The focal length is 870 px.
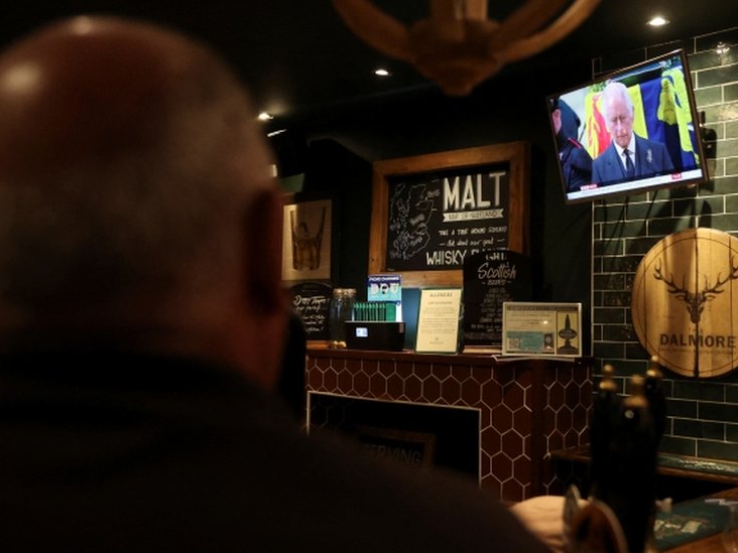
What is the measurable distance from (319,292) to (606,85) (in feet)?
8.60

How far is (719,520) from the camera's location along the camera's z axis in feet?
7.09

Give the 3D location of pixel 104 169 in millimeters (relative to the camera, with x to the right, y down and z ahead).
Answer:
(-187, -75, 626)

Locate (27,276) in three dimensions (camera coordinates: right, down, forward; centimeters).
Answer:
(-24, 0, 64)

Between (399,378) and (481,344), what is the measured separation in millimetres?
497

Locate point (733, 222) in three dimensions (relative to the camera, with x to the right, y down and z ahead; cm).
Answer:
(173, -26, 406)

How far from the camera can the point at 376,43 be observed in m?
1.50

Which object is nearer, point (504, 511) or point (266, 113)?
point (504, 511)

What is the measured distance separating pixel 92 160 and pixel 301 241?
5640mm

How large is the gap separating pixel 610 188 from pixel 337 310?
6.75ft

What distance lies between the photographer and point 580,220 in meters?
4.72

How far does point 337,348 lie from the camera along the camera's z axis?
548 cm

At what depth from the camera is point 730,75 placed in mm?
4106

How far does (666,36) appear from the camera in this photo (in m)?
4.31

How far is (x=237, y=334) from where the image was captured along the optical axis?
683 mm

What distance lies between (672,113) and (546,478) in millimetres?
1867

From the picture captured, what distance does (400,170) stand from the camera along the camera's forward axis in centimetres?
564

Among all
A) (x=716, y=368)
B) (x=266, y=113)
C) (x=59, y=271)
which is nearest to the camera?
(x=59, y=271)

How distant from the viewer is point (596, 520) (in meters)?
1.17

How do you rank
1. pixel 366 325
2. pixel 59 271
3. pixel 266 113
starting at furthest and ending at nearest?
pixel 266 113, pixel 366 325, pixel 59 271

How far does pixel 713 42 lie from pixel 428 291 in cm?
209

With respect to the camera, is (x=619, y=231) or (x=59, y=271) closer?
(x=59, y=271)
